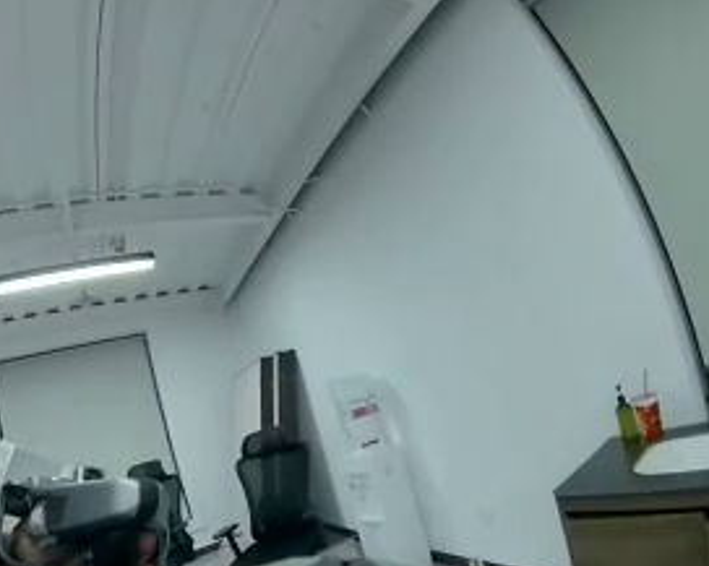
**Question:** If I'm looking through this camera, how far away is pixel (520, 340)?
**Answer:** That's 1544 millimetres.

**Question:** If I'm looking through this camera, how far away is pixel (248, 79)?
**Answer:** That's 1993 millimetres.

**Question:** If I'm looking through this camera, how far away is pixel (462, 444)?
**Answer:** That's 1801 millimetres.

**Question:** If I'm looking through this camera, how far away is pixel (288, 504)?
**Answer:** That's 2095 millimetres.

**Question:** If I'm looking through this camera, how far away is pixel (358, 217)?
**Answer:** That's 2409 millimetres.

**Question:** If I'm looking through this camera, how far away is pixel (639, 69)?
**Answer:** That's 1214 millimetres.

